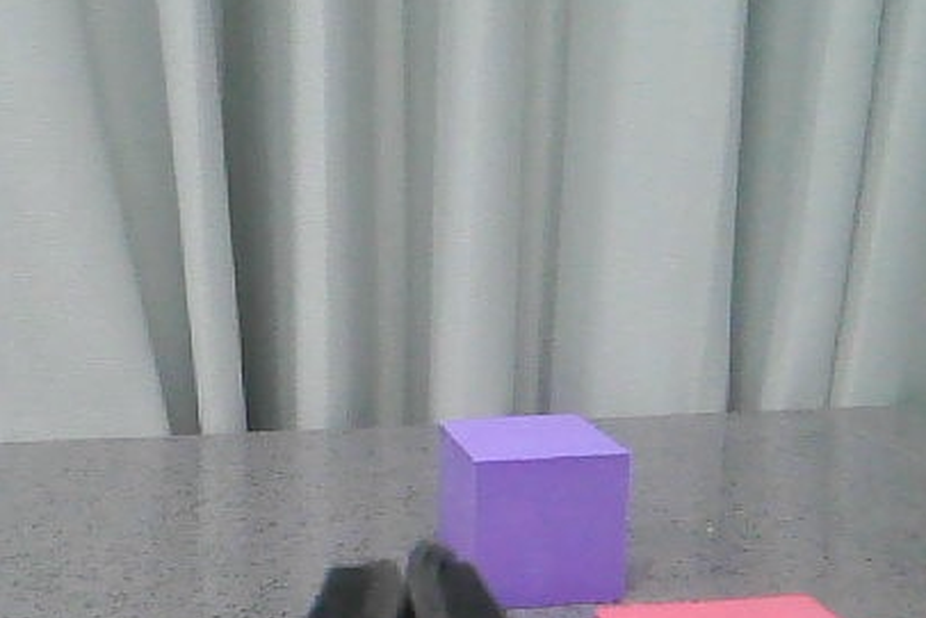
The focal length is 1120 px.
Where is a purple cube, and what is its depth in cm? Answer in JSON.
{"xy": [537, 486], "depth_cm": 41.6}
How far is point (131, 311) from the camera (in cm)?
65.3
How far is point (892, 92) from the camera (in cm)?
69.1
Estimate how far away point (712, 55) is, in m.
0.66
